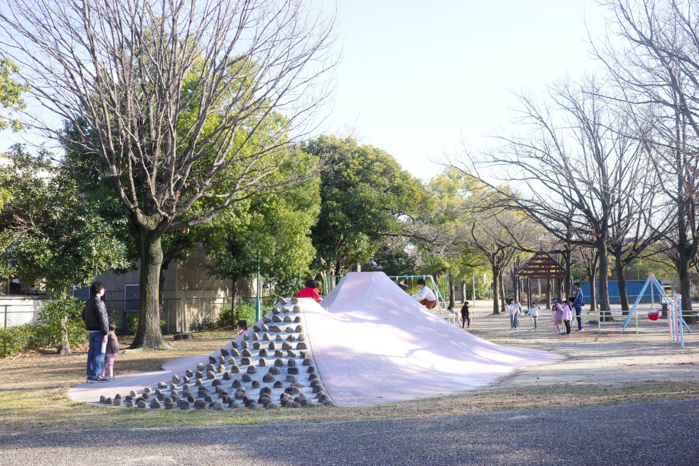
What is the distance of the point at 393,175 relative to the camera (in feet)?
102

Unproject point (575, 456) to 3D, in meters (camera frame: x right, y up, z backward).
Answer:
(1.91, -1.89, -4.52)

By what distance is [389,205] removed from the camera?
29125 millimetres

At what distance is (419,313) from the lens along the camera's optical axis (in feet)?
42.2

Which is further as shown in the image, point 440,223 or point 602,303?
point 440,223

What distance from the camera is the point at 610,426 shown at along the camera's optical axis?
5348mm

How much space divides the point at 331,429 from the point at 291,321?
14.3 feet

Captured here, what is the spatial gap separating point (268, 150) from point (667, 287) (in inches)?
1944

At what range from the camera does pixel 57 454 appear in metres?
5.01

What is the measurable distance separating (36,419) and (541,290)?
6739 centimetres

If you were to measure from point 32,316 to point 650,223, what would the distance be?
2682 cm

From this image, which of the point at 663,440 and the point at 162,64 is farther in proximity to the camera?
the point at 162,64

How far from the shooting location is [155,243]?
52.8 feet

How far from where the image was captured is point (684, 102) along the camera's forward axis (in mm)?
11273

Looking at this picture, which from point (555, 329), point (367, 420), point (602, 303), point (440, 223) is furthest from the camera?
point (440, 223)

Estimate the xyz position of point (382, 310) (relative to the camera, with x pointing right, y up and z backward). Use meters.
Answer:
(0.75, -1.78, -12.23)

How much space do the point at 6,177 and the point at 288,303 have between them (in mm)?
9782

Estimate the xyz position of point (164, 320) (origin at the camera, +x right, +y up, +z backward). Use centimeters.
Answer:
(-815, -384, -2355)

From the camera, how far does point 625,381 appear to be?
333 inches

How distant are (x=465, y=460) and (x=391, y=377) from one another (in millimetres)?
4836

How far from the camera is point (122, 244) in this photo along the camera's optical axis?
53.4 feet

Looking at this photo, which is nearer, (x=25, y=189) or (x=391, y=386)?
(x=391, y=386)

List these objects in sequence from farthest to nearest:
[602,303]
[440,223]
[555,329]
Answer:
[440,223] → [602,303] → [555,329]
